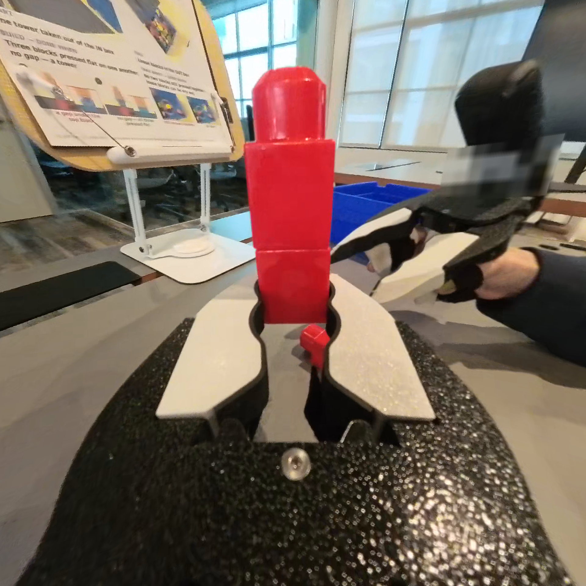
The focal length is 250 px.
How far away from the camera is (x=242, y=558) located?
3.9cm

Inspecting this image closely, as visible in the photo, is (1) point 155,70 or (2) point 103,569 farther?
(1) point 155,70

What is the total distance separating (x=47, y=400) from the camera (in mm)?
198

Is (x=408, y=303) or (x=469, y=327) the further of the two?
(x=408, y=303)

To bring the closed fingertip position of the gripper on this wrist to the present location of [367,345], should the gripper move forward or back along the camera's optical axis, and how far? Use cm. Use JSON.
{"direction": "back", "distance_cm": 6.1}

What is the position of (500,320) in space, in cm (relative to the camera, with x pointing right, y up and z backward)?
(21.9, -2.9, -26.0)

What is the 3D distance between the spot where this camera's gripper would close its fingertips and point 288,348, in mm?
132

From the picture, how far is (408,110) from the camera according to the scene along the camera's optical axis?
3.403 meters

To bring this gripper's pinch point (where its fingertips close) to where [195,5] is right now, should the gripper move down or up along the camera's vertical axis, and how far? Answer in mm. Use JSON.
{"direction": "up", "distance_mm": 442}

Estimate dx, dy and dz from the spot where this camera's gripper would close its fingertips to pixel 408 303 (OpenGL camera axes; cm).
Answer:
(15.8, -2.3, -19.2)

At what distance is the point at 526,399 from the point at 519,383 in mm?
18

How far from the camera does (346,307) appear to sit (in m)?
0.100

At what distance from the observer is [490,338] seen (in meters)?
0.282

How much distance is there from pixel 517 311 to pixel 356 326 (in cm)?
25.2

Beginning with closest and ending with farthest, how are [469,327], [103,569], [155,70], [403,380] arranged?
[103,569]
[403,380]
[469,327]
[155,70]

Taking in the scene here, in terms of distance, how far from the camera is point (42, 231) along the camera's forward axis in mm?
2366

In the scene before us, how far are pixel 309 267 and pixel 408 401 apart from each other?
60mm

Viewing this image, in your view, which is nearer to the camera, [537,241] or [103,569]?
[103,569]

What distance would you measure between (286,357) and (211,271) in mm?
210

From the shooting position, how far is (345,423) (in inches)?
2.89

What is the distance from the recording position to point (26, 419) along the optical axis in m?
0.184

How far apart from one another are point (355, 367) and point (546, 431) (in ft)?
0.754

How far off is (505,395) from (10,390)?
424 millimetres

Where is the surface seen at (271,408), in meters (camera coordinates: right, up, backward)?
(-0.017, -0.093, -0.199)

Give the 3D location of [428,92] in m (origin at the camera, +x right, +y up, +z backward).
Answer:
(1.768, 2.620, -3.205)

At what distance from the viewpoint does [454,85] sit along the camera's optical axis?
9.971ft

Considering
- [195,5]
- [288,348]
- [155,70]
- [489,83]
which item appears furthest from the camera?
[195,5]
